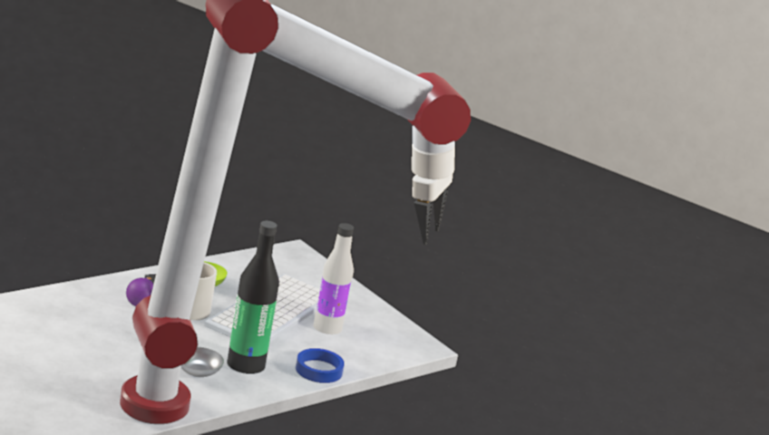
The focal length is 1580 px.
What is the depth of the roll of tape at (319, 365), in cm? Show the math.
Real span: about 9.1 cm
Edge pixels: (297, 361), (343, 370)
Span in the image = sqrt((343 - 297)^2 + (370 - 361)^2) = 47 px
Distance = focal length * real span / span in the image = 1580 * 9.1 / 47 = 305.9 cm
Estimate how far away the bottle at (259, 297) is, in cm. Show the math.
Real span: about 7.5 cm
Edge pixels: (237, 294), (276, 300)
Span in the image = sqrt((276 - 237)^2 + (300 - 294)^2) = 39 px
Distance = focal length * real span / span in the image = 1580 * 7.5 / 39 = 303.8 cm
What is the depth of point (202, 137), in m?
2.621
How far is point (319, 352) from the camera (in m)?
3.106
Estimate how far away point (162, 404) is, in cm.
280.4
